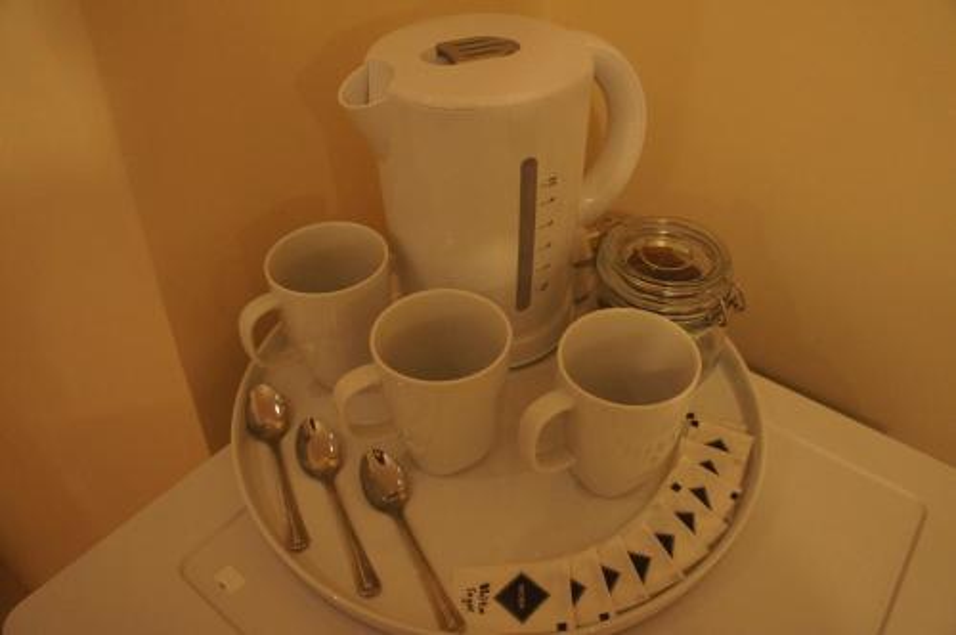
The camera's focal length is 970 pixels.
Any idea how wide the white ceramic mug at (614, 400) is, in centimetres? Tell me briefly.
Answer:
Close to 8.3 centimeters.
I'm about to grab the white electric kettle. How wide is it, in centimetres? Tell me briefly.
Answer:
About 21.1 centimeters, judging by the image.
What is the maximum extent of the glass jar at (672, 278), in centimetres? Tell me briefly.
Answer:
About 9.9 centimeters, I think.
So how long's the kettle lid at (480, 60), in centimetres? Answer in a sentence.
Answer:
It's 13.2 centimeters long.
